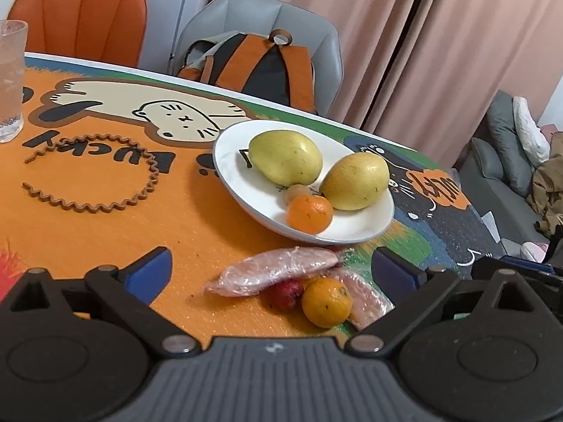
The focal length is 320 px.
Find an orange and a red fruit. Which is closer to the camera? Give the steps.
Orange: pixel (308, 214), depth ~ 28.3 cm
Red fruit: pixel (284, 293), depth ~ 22.7 cm
Compare the depths: 22.7 < 28.3
Answer: red fruit
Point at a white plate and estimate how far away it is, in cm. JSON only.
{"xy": [363, 221], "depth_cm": 33.5}
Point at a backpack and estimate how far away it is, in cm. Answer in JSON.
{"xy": [248, 64], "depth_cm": 77.8}
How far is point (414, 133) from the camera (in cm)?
183.4
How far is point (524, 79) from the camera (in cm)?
168.4
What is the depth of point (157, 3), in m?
0.948
